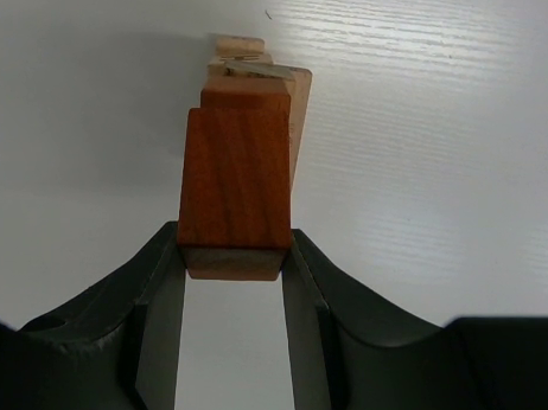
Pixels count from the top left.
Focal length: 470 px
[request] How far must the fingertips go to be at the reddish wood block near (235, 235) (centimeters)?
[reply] About 2.8 cm.
